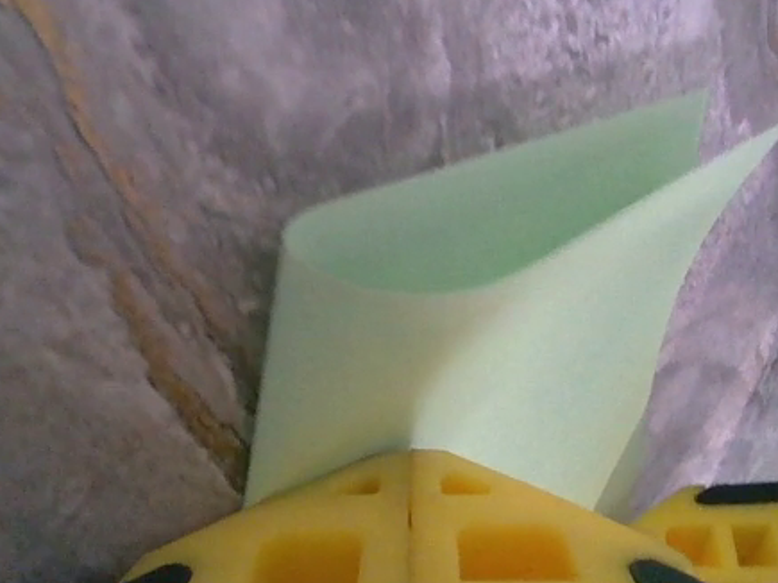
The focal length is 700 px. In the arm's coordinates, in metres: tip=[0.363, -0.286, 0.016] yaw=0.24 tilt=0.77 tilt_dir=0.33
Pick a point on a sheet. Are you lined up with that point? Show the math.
Sheet: at (526, 313)
Spot straight below the gripper: (398, 484)
Gap right in the image ≈ 0.023 m
Gap up in the image ≈ 0.018 m
Image right, in the arm's axes = (cos(yaw), sin(yaw)) = (cos(0.24), sin(0.24)) = (0.971, 0.238)
Image up, in the arm's axes = (-sin(yaw), cos(yaw)) = (-0.238, 0.971)
Move = gap right × image right + gap up × image up = 0.023 × (0.971, 0.238) + 0.018 × (-0.238, 0.971) = (0.018, 0.023) m
Target = tip + move = (0.363, -0.286) + (0.018, 0.023) = (0.381, -0.263) m
Length of the move = √(0.018² + 0.023²) = 0.029 m
Lined up (within 0.02 m)? 0.029 ≥ 0.02, so no
